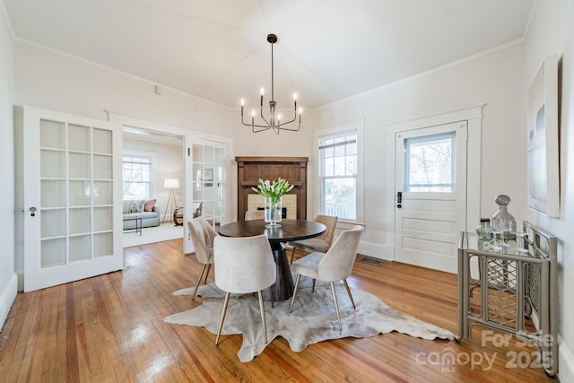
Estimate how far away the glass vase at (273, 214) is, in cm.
258.0
